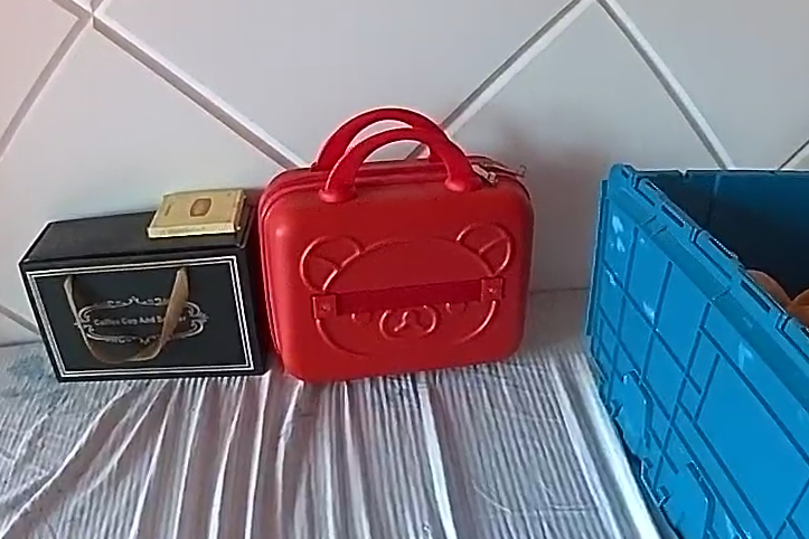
If the toy-filled crate @ x=774, y=469 were picked up and set down at the red case @ x=388, y=266, which way would it have moved across the image: left or right?
(A) right
(B) left
Answer:
(B)
what move in the camera's directions, left/right, up/down and forward/back, gets the black box @ x=103, y=282 to where the toy-filled crate @ x=774, y=469 is?
(A) right: 570 mm / down: 161 mm / back: 357 mm
(B) left: 570 mm / up: 161 mm / back: 357 mm
(C) right: 570 mm / up: 161 mm / back: 357 mm
(D) left: 570 mm / down: 161 mm / back: 357 mm
Answer:
(A)
Is the black box @ x=103, y=282 under 480 mm across?
(A) Yes
(B) No
Answer:
(A)
If someone slid the red case @ x=388, y=266 over to the toy-filled crate @ x=774, y=469, would it travel up or down in the frame?
(A) down
(B) up
Answer:
(A)
For grasp planning: is the width of the red case @ x=388, y=266 more than 130 mm?
(A) Yes
(B) No
Answer:
(A)
Compared with the toy-filled crate @ x=774, y=469, is the red case @ x=388, y=266 closer to the camera or farther from it?
(A) farther
(B) closer
Answer:
(A)
